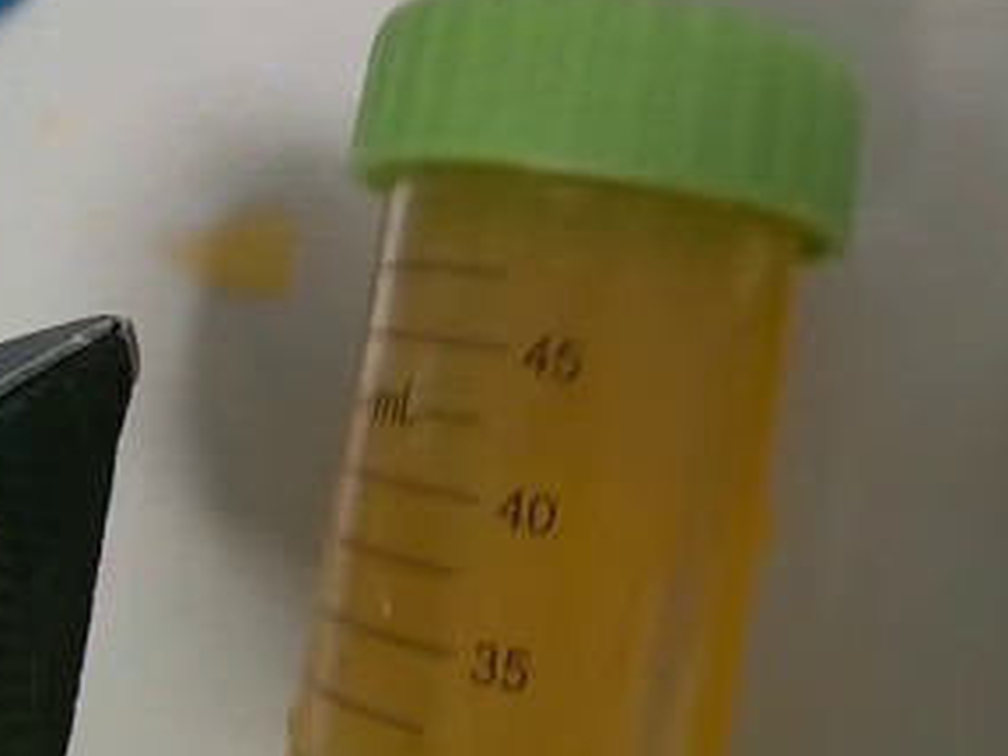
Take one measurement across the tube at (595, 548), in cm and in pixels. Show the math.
Physical size ≈ 2.9 cm
Edge pixels: (333, 516), (757, 569)
Apparent size = √((757 − 333)² + (569 − 516)²) = 427 px
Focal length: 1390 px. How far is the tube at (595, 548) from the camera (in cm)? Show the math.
Distance from the camera = focal length × physical size ÷ apparent size = 1390 × 2.9 ÷ 427 = 9.4 cm
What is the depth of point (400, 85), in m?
0.096
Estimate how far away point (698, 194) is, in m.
0.088
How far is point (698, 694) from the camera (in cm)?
8.9
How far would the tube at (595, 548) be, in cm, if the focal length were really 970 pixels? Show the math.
Distance from the camera = focal length × physical size ÷ apparent size = 970 × 2.9 ÷ 427 = 6.6 cm
